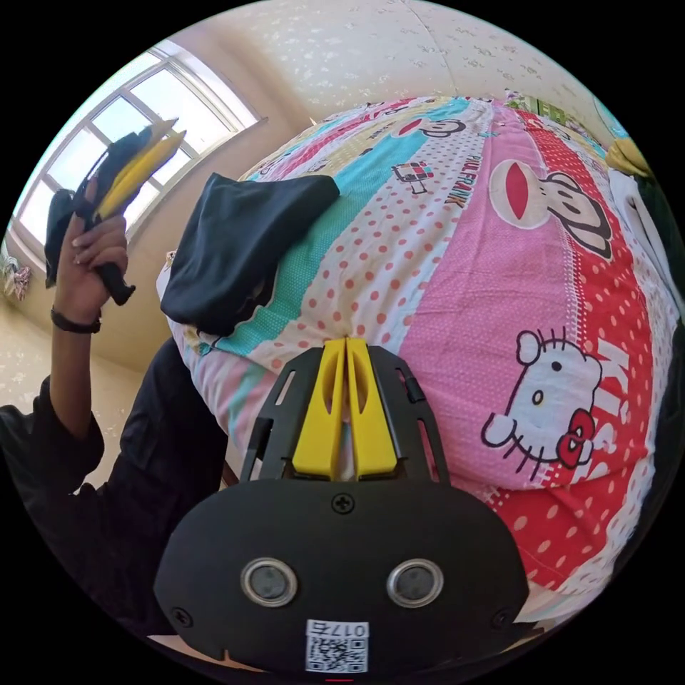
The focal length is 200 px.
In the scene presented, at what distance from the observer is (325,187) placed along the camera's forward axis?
199 millimetres

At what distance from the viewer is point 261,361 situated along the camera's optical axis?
0.16 meters

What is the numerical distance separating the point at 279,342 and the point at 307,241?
0.389 feet

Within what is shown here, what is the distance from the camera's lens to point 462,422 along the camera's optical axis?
96 mm

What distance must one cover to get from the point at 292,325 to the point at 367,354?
92 millimetres

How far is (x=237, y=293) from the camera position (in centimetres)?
18.5

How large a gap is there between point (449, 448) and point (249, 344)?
0.581 ft

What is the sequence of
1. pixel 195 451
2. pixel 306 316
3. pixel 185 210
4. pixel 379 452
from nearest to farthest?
pixel 379 452, pixel 306 316, pixel 195 451, pixel 185 210

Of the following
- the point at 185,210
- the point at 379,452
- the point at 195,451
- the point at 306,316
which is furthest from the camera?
the point at 185,210

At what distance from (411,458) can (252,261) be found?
213 mm

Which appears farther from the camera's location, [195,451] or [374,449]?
[195,451]

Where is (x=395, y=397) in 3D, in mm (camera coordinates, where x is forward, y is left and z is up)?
(83, -23, -21)

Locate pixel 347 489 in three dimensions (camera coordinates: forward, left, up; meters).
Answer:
(0.047, -0.001, -0.038)

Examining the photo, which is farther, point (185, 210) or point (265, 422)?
point (185, 210)

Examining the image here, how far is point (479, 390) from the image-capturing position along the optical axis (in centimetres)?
9.8

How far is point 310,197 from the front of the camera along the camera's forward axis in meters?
0.19

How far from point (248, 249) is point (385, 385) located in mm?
200

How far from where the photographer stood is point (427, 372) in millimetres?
119

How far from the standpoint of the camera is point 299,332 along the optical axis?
0.17m

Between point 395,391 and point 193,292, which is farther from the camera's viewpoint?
point 193,292

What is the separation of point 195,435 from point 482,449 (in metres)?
0.44

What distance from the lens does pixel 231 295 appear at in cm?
18.3

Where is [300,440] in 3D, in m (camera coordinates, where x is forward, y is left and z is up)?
(0.067, 0.015, -0.033)
